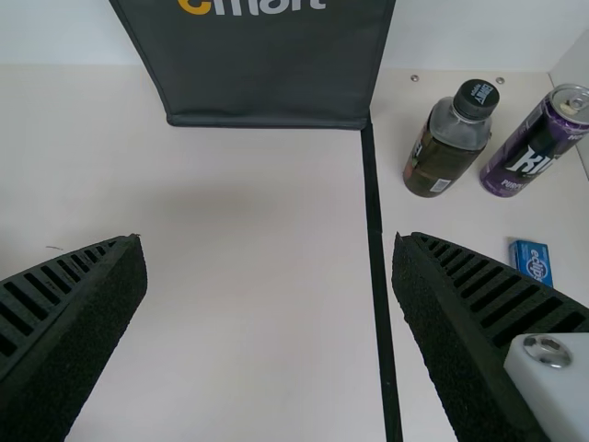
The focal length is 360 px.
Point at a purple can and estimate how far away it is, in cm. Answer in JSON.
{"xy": [557, 123], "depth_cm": 37.3}
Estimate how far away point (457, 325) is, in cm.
7.4
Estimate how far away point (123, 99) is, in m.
0.563
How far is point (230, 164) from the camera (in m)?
0.515
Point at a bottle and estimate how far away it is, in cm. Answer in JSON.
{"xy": [455, 135], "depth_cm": 38.3}
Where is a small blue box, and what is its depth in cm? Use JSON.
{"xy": [528, 257], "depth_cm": 43.9}
